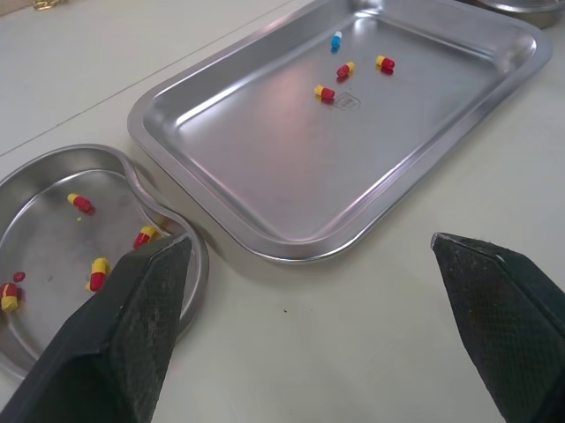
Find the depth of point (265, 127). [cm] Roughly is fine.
About 28 cm

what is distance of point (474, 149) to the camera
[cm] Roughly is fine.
About 25 cm

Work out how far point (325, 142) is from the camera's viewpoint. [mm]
About 262 mm

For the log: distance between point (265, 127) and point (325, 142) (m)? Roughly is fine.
About 0.05 m

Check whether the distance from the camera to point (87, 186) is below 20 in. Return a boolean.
True

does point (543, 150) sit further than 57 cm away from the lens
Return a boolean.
False

